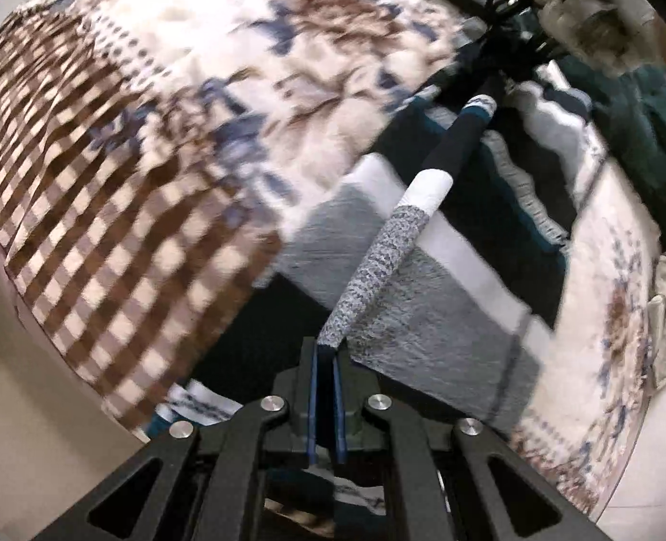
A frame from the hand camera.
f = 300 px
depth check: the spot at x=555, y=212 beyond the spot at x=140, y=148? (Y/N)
Y

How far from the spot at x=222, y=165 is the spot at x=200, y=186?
~2.1cm

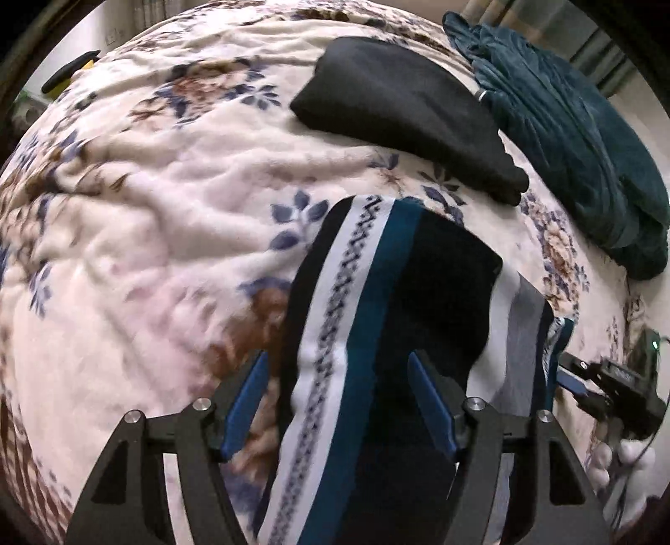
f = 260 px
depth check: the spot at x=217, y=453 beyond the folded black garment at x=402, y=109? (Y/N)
N

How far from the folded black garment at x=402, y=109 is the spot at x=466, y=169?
~9.6cm

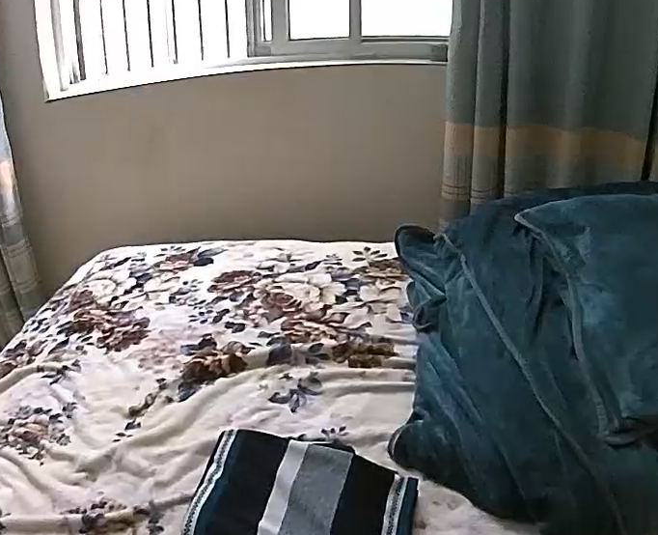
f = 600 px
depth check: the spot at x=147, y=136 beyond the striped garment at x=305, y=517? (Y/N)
Y

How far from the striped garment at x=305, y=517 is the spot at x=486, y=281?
~65.2cm

